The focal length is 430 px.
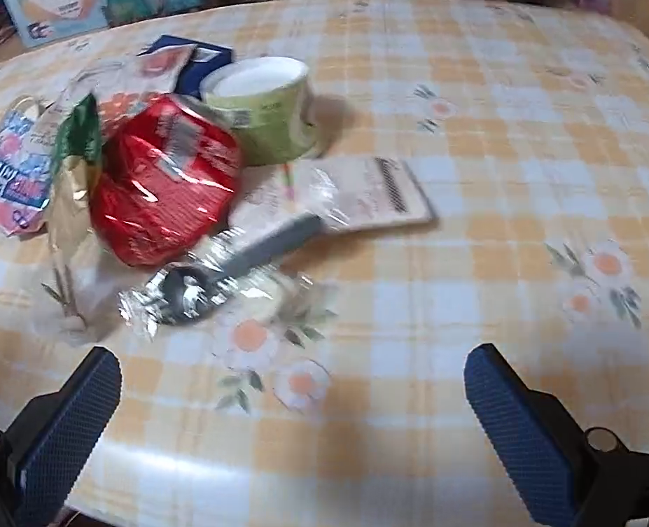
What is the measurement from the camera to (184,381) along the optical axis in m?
0.203

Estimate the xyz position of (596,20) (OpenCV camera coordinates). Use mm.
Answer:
(391, -328, 445)

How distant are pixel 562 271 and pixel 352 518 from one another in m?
0.172

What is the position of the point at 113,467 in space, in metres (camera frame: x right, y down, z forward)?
(-0.102, 0.104, 0.179)

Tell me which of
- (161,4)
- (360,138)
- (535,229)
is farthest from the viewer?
(161,4)

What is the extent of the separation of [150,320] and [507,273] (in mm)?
201

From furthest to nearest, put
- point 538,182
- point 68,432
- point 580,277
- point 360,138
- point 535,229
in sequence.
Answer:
1. point 360,138
2. point 538,182
3. point 535,229
4. point 580,277
5. point 68,432

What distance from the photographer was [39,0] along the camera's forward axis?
576 millimetres

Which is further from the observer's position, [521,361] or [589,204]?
[589,204]

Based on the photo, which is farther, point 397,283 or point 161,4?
point 161,4

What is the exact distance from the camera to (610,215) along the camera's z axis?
0.242m

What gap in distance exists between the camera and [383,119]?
317mm

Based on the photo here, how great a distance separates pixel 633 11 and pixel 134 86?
2.277 feet

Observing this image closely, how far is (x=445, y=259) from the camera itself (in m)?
0.236

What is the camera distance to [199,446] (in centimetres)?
18.3

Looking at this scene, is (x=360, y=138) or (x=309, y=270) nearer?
(x=309, y=270)

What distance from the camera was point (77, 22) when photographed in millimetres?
621

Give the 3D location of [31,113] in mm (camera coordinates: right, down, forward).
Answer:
(-243, -122, 282)

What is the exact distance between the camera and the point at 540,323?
206 mm

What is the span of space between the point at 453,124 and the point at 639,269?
0.570 ft

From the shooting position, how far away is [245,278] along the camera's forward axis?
222 mm

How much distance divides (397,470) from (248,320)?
4.22 inches

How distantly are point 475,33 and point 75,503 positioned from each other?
0.539 metres
